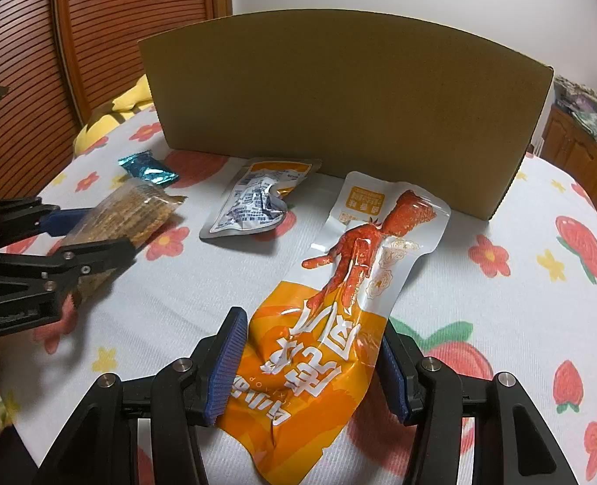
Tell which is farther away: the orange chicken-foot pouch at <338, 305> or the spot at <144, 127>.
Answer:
The spot at <144, 127>
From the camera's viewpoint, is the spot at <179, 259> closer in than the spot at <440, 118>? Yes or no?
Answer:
No
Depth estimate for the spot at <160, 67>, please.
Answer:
169 mm
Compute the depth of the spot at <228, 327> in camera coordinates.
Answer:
97 mm
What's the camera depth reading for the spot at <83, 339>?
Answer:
114 mm
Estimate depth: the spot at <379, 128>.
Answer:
151 mm
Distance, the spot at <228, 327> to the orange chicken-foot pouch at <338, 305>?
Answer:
45 mm
